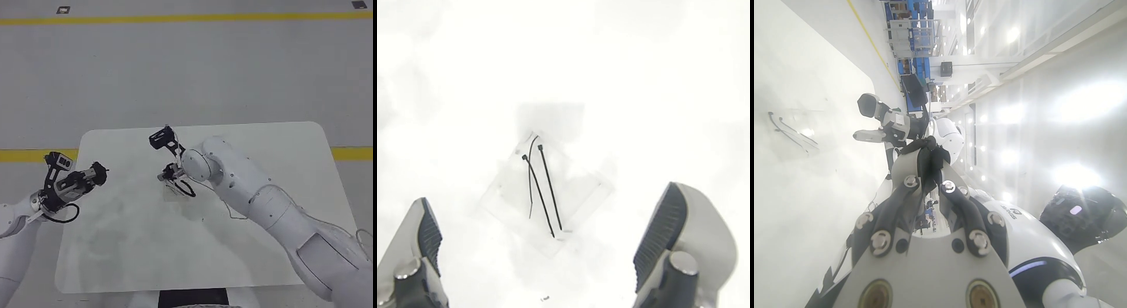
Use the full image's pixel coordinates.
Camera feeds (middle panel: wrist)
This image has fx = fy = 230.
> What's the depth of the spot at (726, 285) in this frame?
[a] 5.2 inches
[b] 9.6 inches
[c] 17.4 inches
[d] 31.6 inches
b
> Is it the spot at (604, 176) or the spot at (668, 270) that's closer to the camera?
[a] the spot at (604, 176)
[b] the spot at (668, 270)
b
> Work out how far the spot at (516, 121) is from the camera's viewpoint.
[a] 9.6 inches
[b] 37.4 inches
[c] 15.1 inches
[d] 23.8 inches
a
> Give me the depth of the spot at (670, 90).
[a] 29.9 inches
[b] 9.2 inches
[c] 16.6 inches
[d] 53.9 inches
b
